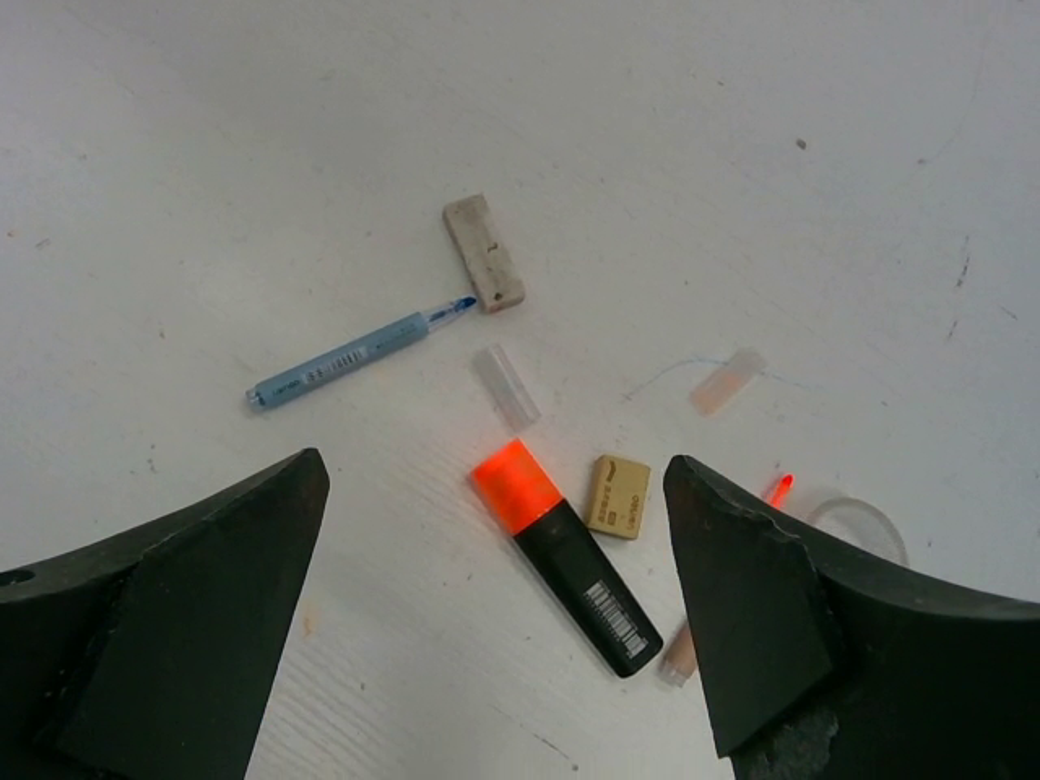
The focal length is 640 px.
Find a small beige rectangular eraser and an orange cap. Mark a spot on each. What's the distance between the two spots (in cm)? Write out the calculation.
Small beige rectangular eraser: at (467, 218), depth: about 29.4 cm
Orange cap: at (517, 491), depth: about 26.0 cm
Offset in the image plane: about 12.4 cm
Depth offset = 29.4 - 26.0 = 3.4 cm
Distance = sqrt(offset in the image plane^2 + depth offset^2) = sqrt(12.4^2 + 3.4^2) = 12.9 cm
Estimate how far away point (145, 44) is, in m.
0.304
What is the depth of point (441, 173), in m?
0.309
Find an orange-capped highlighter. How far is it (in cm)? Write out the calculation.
Location: (546, 528)
Edges: (492, 457), (647, 662)
Apparent span = sqrt((647 - 492)^2 + (662 - 457)^2) = 257 px
Physical span: about 10.3 cm
Distance = focal length * physical span / apparent span = 640 * 10.3 / 257 = 25.6 cm
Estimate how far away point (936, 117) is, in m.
0.364
